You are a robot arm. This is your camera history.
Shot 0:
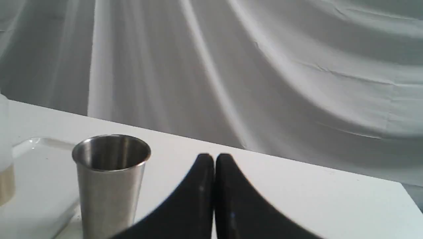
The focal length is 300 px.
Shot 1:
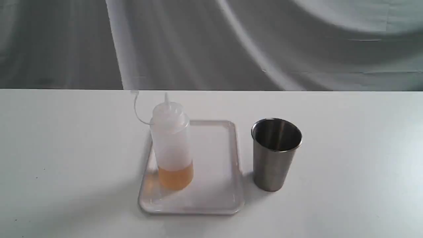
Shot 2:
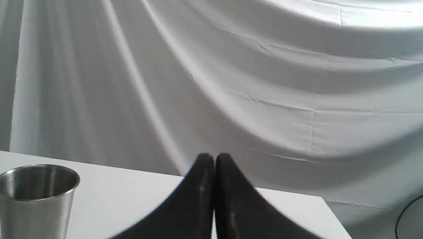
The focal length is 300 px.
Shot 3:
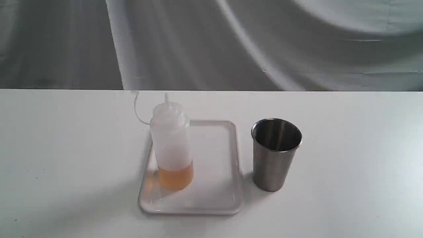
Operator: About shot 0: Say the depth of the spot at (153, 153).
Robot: 55.5cm
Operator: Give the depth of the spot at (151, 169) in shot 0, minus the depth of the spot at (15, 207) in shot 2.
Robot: 21.6cm
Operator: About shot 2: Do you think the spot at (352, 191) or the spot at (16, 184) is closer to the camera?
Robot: the spot at (16, 184)
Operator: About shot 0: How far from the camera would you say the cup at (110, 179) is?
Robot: 29.8cm
